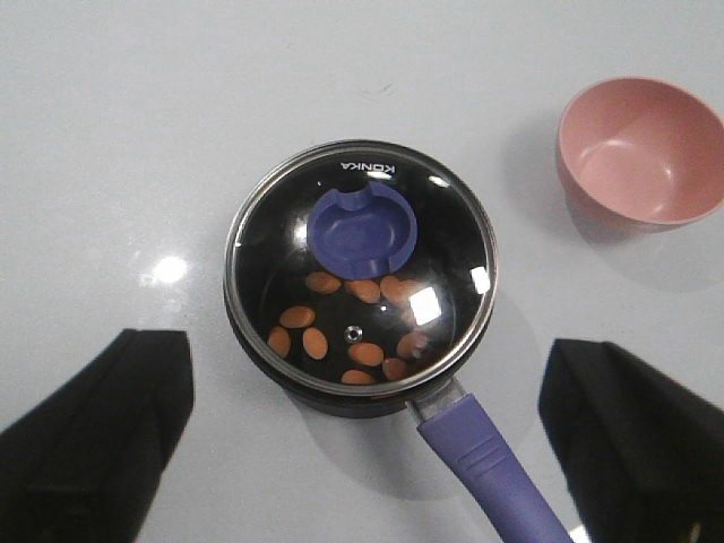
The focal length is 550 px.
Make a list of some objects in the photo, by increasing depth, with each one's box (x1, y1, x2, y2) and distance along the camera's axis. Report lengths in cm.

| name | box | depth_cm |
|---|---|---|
| glass pot lid | [224, 140, 497, 397] | 28.8 |
| brown almond | [397, 331, 429, 359] | 37.2 |
| brown almond | [382, 357, 410, 381] | 37.2 |
| brown almond | [348, 342, 385, 367] | 37.9 |
| brown almond | [302, 327, 328, 360] | 38.5 |
| brown almond | [267, 326, 291, 357] | 38.6 |
| brown almond | [279, 305, 316, 328] | 39.2 |
| pink bowl | [557, 77, 724, 231] | 46.3 |

